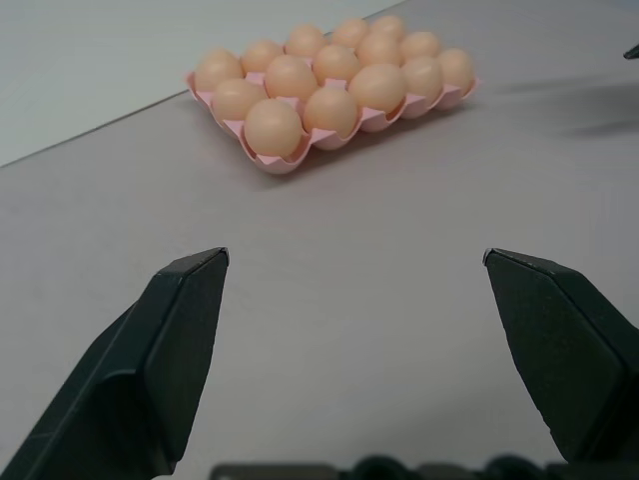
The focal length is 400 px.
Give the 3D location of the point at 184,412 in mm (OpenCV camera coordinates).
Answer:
(-25, 31, 71)

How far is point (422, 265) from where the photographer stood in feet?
0.765

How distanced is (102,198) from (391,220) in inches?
7.43

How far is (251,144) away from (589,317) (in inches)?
8.94

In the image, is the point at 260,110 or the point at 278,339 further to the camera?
the point at 260,110

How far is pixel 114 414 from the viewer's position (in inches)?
2.31

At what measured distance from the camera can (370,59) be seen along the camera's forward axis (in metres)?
0.327

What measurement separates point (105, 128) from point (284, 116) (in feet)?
0.490

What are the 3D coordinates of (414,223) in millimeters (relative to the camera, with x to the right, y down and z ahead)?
(62, -11, 258)

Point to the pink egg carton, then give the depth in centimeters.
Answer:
[285,163], 25.9 centimeters

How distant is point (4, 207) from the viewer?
0.241 meters

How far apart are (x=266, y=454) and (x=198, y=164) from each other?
20.0 centimetres

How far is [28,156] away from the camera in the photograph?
0.273 m

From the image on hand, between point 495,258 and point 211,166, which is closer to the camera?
point 495,258

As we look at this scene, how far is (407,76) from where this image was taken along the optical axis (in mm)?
304

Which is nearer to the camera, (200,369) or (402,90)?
(200,369)

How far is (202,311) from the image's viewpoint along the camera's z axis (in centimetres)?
8.1

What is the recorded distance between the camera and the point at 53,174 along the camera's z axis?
0.865 feet
